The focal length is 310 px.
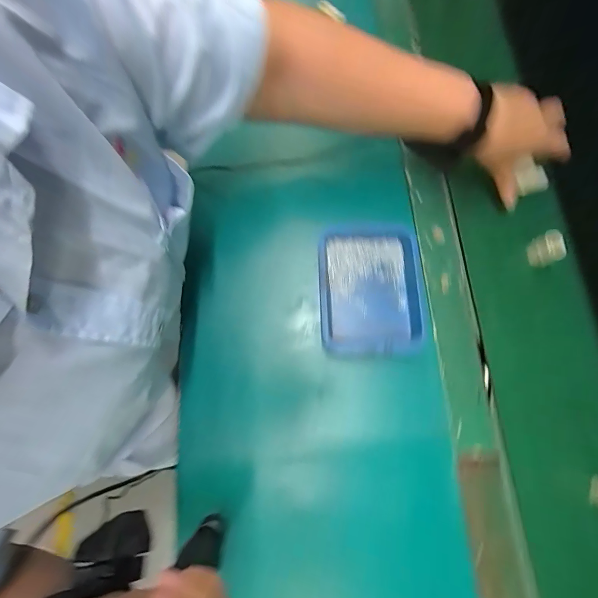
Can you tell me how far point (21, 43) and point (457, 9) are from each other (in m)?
0.784

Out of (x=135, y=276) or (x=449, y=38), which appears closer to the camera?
(x=135, y=276)

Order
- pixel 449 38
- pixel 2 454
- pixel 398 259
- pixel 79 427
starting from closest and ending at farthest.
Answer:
pixel 2 454 < pixel 79 427 < pixel 398 259 < pixel 449 38

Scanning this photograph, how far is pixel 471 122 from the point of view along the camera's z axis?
0.313 metres

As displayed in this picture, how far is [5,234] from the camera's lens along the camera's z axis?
0.504ft

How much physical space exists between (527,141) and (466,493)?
0.390 m

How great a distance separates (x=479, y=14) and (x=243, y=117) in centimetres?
65.3

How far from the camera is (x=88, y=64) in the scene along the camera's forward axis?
7.28 inches

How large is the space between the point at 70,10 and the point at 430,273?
0.389 meters

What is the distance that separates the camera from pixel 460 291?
0.381 m

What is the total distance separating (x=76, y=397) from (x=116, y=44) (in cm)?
22.5

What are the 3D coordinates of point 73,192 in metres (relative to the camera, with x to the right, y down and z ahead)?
(-0.140, -0.066, 0.191)

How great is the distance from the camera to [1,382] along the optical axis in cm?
17.0

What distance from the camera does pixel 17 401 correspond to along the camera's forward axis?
0.177 meters

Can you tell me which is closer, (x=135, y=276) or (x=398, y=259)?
(x=135, y=276)

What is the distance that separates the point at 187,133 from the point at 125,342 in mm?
192

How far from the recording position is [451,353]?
386 millimetres

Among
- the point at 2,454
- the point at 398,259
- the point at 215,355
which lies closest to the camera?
the point at 2,454

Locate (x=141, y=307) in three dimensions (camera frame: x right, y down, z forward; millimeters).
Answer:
(-122, 6, 238)

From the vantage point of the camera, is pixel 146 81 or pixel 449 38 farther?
pixel 449 38

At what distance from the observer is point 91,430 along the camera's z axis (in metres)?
0.217

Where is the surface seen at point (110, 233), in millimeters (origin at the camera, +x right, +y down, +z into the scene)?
(-131, -45, 214)

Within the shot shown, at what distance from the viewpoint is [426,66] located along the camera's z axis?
11.08 inches
